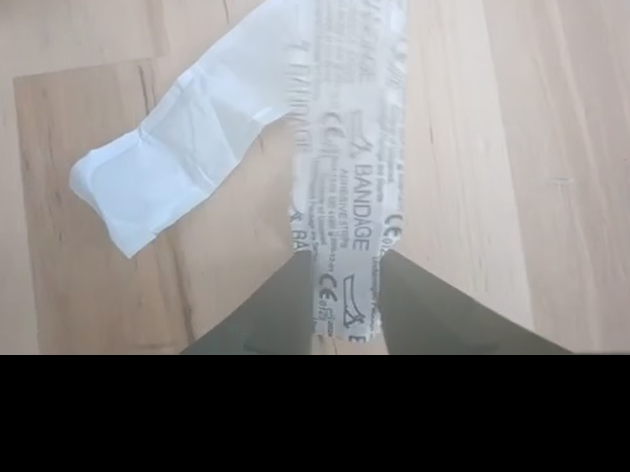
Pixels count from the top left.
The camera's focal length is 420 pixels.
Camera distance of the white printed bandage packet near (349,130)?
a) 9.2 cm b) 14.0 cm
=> a)
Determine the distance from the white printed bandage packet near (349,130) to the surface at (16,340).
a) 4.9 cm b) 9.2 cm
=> b)
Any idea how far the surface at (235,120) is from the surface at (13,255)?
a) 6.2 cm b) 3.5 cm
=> a)
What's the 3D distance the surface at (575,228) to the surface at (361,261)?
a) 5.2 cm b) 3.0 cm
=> a)
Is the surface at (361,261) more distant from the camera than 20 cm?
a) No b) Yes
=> a)
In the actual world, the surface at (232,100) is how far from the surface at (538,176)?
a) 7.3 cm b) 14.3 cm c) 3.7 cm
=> a)
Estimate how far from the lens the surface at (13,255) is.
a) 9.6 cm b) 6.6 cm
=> a)
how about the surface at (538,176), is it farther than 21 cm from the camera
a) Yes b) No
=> b)
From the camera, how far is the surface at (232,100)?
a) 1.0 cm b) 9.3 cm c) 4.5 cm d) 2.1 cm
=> b)
